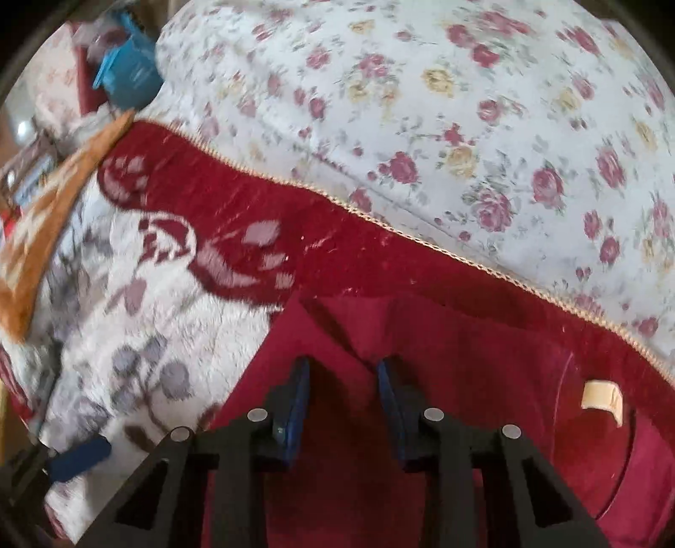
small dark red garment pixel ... (443, 345)
